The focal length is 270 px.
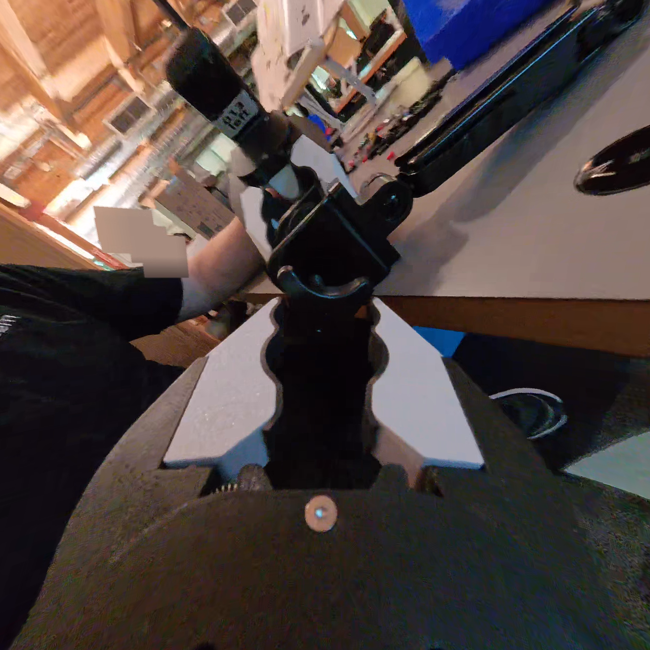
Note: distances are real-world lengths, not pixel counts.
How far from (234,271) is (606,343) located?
1.495ft

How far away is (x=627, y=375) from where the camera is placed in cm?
63.8

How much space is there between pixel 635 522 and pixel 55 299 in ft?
3.382

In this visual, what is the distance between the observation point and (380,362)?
0.100 metres

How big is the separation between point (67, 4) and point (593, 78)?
206.59 inches

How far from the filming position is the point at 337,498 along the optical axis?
0.052 meters

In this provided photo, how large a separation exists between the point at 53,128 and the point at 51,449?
5421 mm

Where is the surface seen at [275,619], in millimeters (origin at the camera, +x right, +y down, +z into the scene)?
(-7, 41, 38)

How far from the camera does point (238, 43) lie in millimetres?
4834

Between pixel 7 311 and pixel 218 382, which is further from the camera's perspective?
pixel 7 311

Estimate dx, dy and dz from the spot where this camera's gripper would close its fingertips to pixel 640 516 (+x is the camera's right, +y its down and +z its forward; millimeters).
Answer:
(594, 375, 361)

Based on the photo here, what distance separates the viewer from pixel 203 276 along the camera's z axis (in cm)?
47.4

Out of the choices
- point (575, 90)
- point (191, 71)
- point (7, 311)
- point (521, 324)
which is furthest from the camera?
point (7, 311)

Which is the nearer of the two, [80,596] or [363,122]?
[80,596]

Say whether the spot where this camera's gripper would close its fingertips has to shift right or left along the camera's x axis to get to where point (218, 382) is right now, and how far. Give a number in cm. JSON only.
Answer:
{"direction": "left", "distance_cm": 3.3}

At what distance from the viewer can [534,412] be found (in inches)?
26.21

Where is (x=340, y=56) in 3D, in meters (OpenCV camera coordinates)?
(0.111, -1.895, 1.926)

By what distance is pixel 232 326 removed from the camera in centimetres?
145.8

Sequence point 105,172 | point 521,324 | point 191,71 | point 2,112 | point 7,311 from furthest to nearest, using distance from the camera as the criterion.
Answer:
point 105,172
point 2,112
point 7,311
point 191,71
point 521,324

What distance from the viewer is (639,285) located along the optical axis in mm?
75

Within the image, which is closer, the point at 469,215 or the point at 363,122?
the point at 469,215

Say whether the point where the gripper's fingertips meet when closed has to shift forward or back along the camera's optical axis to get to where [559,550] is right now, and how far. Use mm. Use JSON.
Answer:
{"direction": "back", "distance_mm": 104}

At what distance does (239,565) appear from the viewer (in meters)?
0.043

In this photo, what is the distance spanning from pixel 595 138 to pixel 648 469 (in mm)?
425

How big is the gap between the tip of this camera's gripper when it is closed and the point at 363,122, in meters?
0.704

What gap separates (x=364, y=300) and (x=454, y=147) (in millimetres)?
100

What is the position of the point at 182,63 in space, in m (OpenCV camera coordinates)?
(-0.103, -0.189, 0.197)
